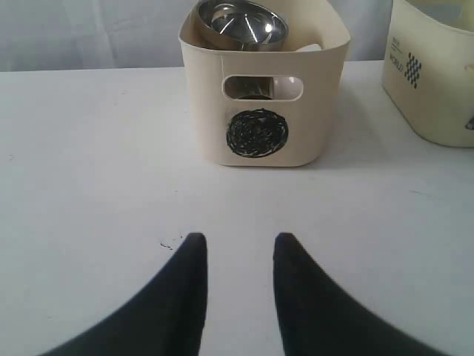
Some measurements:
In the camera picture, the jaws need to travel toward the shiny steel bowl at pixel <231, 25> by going up.
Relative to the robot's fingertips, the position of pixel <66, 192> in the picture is higher.
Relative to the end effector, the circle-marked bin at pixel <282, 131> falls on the right.
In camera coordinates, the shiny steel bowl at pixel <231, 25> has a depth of 48 cm.
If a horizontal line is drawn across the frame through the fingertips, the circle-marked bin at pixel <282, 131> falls above it.
